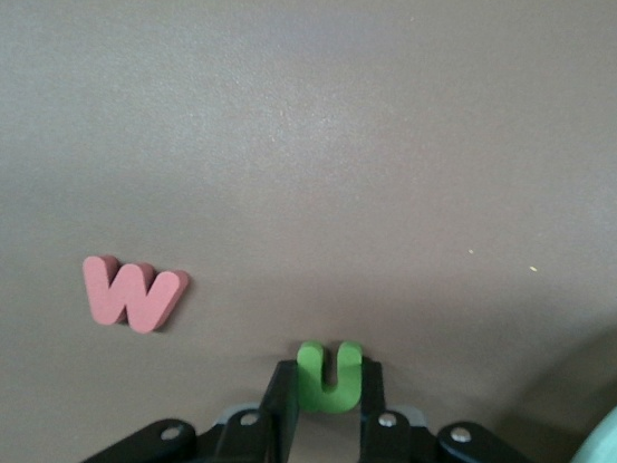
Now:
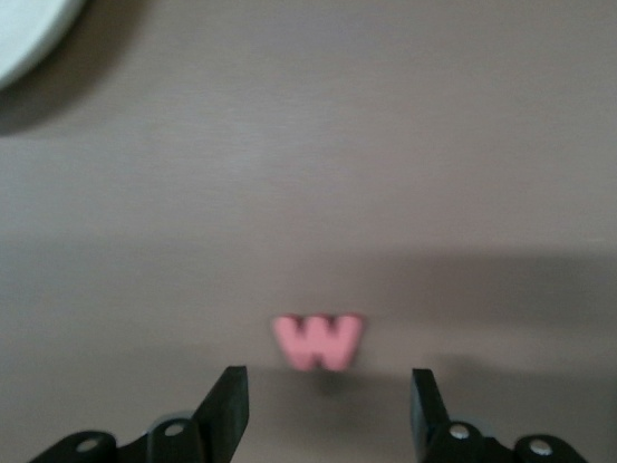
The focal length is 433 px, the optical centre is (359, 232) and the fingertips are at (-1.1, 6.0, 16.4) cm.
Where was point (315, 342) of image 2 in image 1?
[129, 295]
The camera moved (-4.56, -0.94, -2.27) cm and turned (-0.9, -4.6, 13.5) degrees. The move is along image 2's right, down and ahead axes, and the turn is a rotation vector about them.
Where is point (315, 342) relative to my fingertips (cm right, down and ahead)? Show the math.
In image 1: (129, 295)
Lens distortion: small
Corrected for the turn = (129, 295) rotated by (0.9, 4.6, -13.5) degrees = (191, 332)
Disparity in x = 191 - 315 = -124 px
Pixels from centre = 191 - 359 = -168 px
Depth = (focal length × move right - pixels from centre × move ahead) / disparity = (433 × (-4.56) - (-168) × (-2.27)) / (-124) = (-1974.48 - 381.36) / (-124) = -2355.84 / (-124) = 19.0 cm
Right of the camera = (x - centre x) × depth / focal length = (315 - 359) × 19.0 / 433 = -1.9 cm
Down from the camera = (y - centre y) × depth / focal length = (342 - 232) × 19.0 / 433 = 4.8 cm
From the fingertips = (right, down, depth) - fingertips = (-1.9, 4.8, 19.0) - (-1.1, 6.0, 16.4) = (-0.8, -1.2, 2.6) cm
Would closing now pinch that exact spot? no
